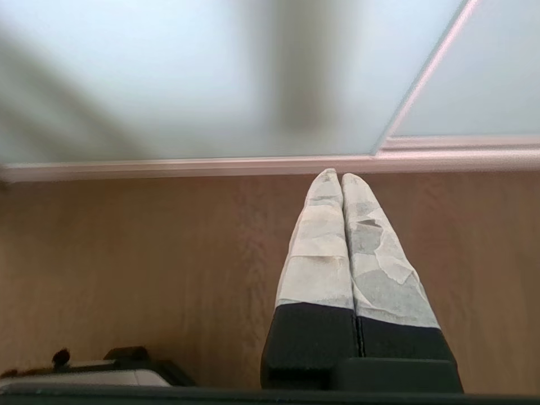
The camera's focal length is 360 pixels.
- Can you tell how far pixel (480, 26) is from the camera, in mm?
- approx. 435 millimeters
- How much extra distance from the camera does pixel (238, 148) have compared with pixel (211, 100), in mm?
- approx. 198 millimeters
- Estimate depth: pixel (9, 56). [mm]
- approx. 497 millimeters
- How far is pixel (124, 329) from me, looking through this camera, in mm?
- approx. 857 millimeters
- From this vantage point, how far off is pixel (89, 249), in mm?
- approx. 904 millimeters
